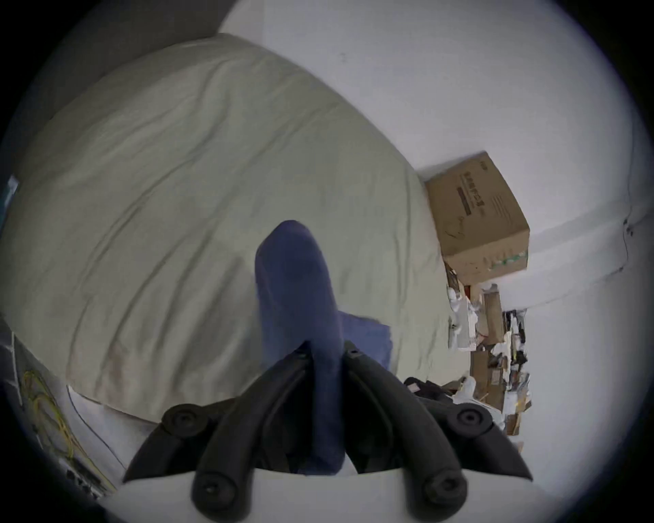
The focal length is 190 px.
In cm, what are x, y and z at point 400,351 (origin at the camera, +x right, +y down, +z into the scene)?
(18.3, 22.5, 43.3)

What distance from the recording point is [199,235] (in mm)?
223

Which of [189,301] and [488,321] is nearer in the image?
[189,301]

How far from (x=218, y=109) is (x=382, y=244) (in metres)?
0.512

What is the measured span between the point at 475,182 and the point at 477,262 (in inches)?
18.11

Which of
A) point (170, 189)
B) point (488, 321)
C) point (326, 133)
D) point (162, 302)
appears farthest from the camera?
point (488, 321)

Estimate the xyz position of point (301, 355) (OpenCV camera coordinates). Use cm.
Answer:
(-1.3, 4.6, 8.8)

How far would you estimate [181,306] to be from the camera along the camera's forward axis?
187mm

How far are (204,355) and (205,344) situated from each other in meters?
0.015

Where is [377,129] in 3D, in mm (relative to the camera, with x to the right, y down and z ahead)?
(260, -694, 842)

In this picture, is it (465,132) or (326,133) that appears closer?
(326,133)

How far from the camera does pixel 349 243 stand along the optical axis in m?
0.414

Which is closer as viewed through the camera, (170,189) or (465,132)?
(170,189)

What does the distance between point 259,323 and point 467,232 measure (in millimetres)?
1013

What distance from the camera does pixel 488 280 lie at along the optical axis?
1015 millimetres

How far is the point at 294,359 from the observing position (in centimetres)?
8.4

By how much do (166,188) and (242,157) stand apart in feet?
0.480

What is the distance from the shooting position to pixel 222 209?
0.253m

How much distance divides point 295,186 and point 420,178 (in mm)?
1051

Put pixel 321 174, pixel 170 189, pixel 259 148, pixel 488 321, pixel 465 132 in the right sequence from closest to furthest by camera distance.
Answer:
pixel 170 189, pixel 259 148, pixel 321 174, pixel 465 132, pixel 488 321

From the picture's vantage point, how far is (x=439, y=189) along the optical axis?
1.031 m

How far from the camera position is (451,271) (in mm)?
942

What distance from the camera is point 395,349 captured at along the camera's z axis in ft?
1.380
